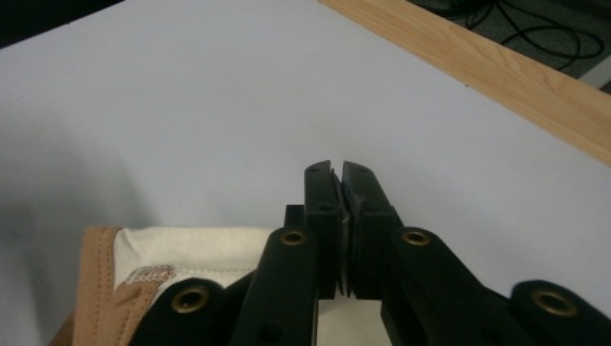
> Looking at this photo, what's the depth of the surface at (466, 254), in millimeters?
185 mm
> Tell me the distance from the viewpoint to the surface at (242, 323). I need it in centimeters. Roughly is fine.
5 cm
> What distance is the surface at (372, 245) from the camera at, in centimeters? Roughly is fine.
8 cm
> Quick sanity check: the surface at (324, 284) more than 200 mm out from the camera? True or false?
false
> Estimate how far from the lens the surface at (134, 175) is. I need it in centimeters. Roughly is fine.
24 cm
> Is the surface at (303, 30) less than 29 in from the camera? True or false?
true
